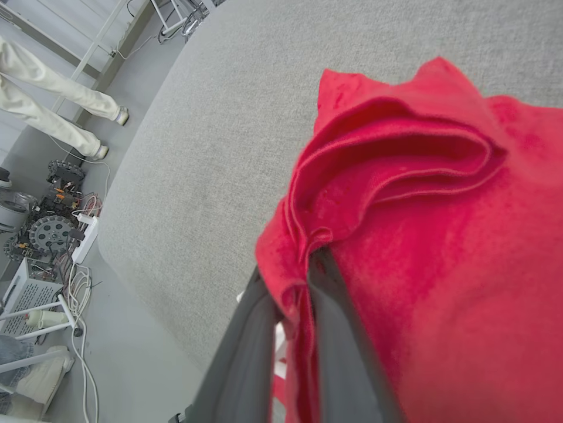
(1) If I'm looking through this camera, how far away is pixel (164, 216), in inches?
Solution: Maybe 12.5 inches.
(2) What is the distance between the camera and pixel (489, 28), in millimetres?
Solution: 154 millimetres.
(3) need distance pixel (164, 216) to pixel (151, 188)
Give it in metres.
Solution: Close to 0.060 metres.
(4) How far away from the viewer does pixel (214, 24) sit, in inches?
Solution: Approximately 17.1 inches.
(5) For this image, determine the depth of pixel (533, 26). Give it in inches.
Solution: About 5.5 inches from the camera.
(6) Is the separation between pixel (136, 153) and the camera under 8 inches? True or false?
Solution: False
